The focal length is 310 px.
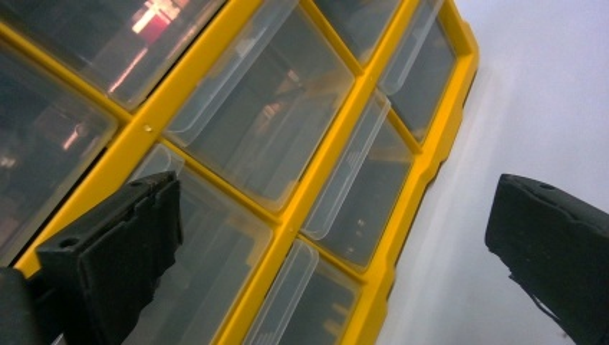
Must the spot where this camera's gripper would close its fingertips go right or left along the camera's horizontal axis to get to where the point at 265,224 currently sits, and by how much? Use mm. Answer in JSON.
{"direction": "left", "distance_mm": 32}

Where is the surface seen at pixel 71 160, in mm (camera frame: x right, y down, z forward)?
(-95, -5, 126)

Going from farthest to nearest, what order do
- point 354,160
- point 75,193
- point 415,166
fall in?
point 415,166
point 354,160
point 75,193

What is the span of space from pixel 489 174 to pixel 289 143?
16.7cm

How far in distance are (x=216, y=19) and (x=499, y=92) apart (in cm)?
25.9

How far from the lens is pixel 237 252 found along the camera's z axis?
6.68 inches

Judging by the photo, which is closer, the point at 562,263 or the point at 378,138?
the point at 562,263

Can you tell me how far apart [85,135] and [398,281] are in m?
0.225

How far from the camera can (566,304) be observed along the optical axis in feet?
0.230

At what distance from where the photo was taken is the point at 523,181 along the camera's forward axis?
0.262 ft

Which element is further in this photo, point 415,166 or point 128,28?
point 415,166

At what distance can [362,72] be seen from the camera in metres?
0.221

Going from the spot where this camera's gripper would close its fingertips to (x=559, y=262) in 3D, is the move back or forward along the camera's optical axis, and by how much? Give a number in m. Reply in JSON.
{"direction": "back", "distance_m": 0.043}

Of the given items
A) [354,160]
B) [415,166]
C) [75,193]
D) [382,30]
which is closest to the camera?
[75,193]

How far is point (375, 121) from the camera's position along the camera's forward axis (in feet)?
0.732

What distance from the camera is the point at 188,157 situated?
0.148 metres

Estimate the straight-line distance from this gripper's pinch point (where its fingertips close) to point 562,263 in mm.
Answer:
67

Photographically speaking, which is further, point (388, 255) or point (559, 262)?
point (388, 255)

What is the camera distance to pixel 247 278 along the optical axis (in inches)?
6.82

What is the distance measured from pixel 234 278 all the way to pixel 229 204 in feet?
0.133

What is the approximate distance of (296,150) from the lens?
0.193 metres

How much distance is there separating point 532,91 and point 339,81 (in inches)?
7.02

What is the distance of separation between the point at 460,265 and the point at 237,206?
164 mm

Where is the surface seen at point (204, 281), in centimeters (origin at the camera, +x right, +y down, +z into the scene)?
(-5.1, 5.5, 15.9)

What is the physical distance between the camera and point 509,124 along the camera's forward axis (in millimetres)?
261

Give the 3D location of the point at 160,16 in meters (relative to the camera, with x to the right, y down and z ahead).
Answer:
(-0.067, -0.073, 0.144)

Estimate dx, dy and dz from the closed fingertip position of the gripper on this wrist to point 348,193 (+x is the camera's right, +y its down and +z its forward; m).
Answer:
(0.021, 0.007, 0.105)
